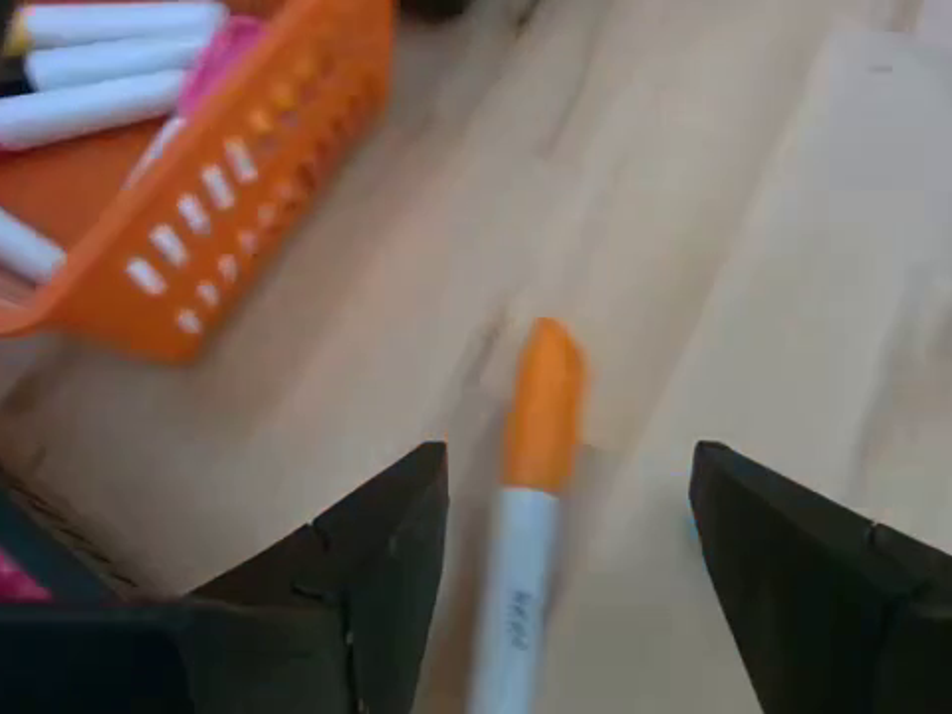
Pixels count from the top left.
Side offset from my fingertips to the orange marker at (544, 417), in mm? Just the number. Positive means right.
Answer:
-4
Robot, how far forward along the approach axis is the orange marker at (544, 417) from your fingertips, in mm? Just the number.
Answer:
26
